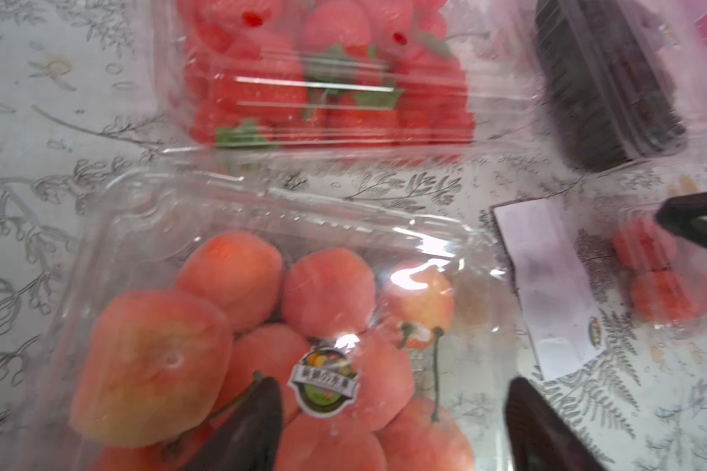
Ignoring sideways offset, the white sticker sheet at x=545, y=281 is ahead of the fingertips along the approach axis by 13 cm.
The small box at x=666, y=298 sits 26 cm from the camera.
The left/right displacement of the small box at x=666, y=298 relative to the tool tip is 21 cm right.
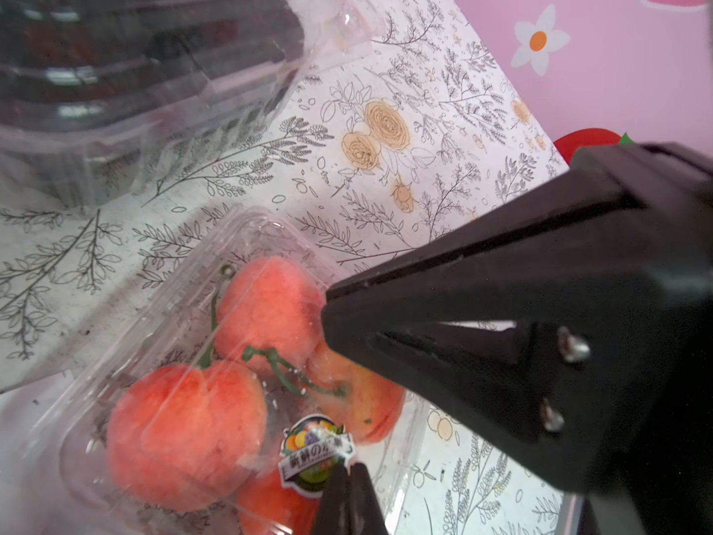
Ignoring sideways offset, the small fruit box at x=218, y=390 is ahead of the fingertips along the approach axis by 1 cm.
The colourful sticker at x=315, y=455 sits 9 cm from the camera.
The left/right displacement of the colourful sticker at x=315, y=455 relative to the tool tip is 1 cm left.
